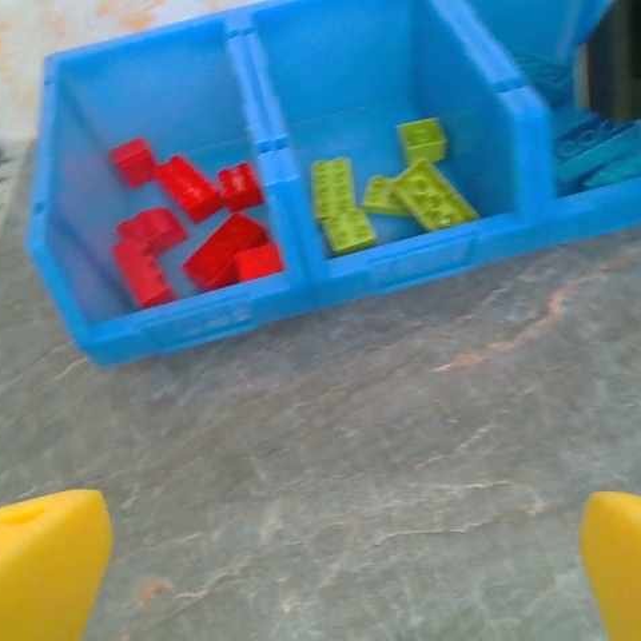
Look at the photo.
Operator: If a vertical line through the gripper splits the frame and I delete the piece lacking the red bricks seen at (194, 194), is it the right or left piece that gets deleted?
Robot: right
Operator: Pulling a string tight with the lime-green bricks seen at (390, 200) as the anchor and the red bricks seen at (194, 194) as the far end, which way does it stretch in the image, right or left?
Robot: left
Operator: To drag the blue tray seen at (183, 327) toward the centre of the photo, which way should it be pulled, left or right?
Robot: right
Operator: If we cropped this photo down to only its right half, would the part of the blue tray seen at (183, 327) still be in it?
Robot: no
